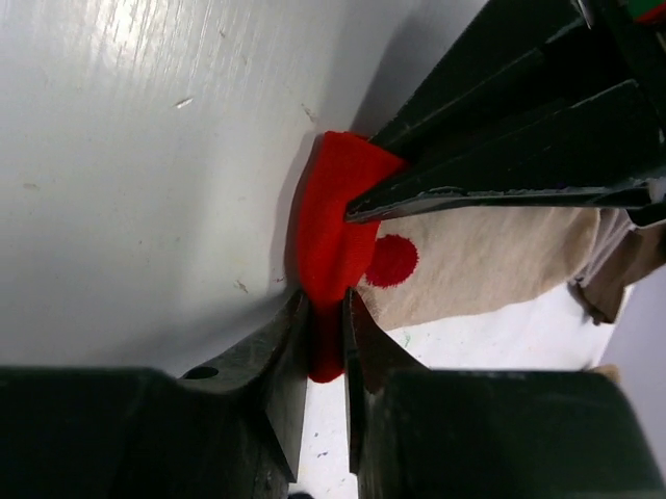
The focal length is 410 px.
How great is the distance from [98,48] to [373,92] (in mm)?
85

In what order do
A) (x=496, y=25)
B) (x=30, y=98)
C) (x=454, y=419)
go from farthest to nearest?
(x=496, y=25)
(x=30, y=98)
(x=454, y=419)

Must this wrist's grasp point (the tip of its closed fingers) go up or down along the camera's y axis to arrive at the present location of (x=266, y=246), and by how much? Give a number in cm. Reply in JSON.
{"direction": "up", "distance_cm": 1.9}

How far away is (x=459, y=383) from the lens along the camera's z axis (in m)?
0.034

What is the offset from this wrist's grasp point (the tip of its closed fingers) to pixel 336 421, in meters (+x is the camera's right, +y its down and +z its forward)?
(0.003, 0.064, 0.044)

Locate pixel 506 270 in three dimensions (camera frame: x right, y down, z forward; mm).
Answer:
(95, 13, 235)

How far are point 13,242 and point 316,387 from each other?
122 mm

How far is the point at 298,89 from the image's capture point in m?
0.124

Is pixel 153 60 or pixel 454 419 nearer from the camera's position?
pixel 454 419

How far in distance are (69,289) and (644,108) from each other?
138mm

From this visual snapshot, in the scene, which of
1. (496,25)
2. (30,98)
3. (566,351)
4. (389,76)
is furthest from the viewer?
(566,351)

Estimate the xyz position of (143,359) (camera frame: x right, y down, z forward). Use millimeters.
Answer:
(-58, 33, 119)

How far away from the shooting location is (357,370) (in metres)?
0.079

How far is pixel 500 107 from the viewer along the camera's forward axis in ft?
0.413

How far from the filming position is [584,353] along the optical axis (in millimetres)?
481

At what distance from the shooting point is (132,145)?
9.9 centimetres

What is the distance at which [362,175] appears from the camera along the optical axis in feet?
0.426

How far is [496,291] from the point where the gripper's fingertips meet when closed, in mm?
130

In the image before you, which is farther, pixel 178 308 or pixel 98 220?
pixel 178 308

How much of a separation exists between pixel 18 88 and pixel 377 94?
0.335ft

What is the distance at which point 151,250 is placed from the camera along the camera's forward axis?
111 mm

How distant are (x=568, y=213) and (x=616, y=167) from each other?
0.607 feet

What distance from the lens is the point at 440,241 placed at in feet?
0.613

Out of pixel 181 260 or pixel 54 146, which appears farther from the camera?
pixel 181 260

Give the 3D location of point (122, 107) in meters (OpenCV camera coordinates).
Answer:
(-0.051, -0.033, 0.095)

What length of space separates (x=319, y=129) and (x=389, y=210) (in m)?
0.035

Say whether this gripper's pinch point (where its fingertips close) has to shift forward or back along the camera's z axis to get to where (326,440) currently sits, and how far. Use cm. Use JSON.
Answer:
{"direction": "forward", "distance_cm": 4.4}
